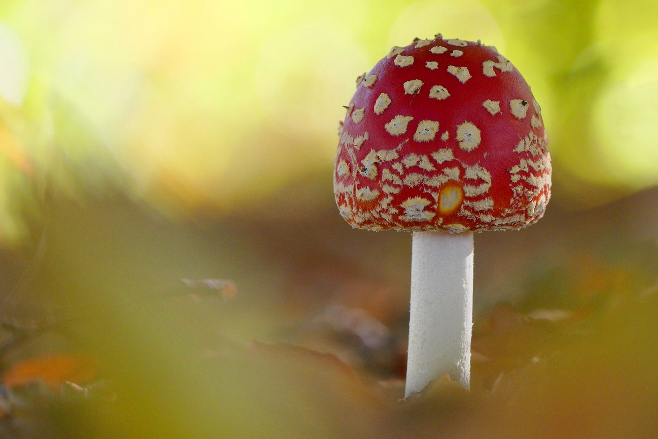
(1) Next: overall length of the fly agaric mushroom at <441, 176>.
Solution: around 3.7 in
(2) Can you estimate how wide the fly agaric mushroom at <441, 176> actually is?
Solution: Somewhere near 2.4 in.
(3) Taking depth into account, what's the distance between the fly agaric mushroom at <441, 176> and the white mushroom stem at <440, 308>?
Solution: That's roughly 1.8 in.
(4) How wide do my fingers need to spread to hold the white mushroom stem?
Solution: My estimate is 0.7 in.
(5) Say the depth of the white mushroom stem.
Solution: I'd estimate 7.9 in.
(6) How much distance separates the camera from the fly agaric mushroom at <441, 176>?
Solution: It's about 6.9 in away.
